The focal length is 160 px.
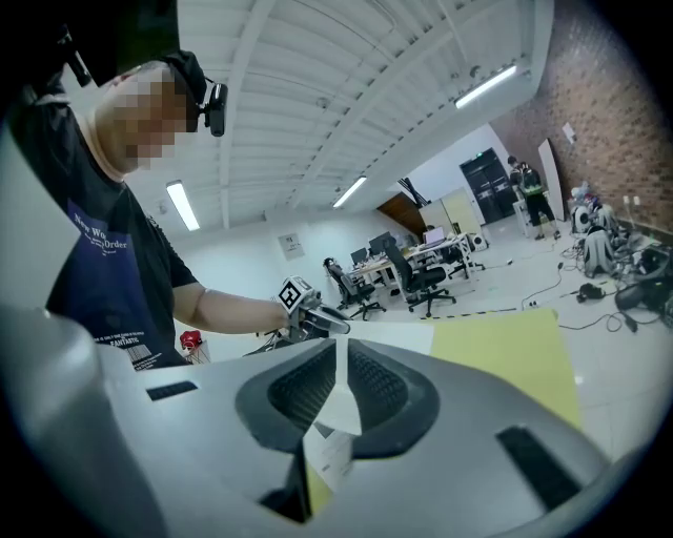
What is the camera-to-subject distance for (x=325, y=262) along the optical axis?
9.114ft

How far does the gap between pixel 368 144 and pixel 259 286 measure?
352.6 cm

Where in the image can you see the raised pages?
(388, 329)

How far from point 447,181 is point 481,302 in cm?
690.9

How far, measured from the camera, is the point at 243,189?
241.6 centimetres

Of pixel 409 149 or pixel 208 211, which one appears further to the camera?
pixel 409 149

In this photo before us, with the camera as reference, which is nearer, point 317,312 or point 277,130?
point 317,312

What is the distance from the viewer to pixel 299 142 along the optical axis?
1.963 metres

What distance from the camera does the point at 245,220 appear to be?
3.283 m

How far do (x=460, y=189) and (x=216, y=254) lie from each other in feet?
22.505

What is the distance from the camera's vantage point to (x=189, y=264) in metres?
2.464

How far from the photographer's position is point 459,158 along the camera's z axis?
5.286 meters

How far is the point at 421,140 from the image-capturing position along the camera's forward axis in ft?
8.537

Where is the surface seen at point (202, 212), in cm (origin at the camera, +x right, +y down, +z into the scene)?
(-252.1, -96.8, 237.5)

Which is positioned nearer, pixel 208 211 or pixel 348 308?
pixel 208 211

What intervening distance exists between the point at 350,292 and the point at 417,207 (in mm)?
4849

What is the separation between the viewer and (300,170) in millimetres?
2649

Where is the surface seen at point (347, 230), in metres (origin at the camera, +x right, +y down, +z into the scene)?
(0.305, -1.002, 4.633)
